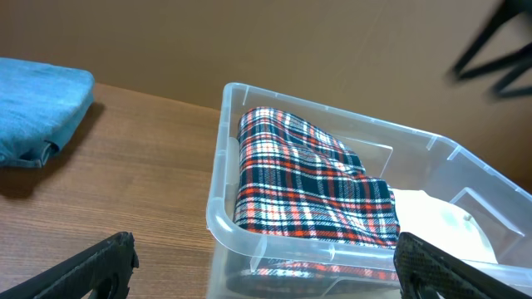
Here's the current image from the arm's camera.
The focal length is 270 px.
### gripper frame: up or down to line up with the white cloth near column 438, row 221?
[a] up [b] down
b

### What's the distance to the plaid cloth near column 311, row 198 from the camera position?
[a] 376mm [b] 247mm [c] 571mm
b

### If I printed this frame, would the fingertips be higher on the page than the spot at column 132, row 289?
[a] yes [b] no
a

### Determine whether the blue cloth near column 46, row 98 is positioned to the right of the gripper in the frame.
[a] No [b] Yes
a

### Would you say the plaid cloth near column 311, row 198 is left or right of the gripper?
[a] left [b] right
b

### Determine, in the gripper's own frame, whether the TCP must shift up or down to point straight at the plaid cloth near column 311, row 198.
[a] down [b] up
a

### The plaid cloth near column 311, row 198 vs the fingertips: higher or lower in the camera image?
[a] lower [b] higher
b

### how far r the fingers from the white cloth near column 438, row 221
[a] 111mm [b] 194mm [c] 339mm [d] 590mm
c

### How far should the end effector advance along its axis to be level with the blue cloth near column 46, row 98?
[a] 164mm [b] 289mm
b

